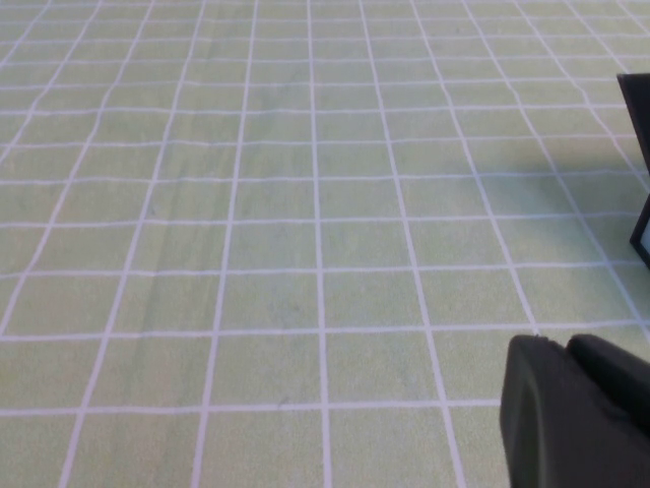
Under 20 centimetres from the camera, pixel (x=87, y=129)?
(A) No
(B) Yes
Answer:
A
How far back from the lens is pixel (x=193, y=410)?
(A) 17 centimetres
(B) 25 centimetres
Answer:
B
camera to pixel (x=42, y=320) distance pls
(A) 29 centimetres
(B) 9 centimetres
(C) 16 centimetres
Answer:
A
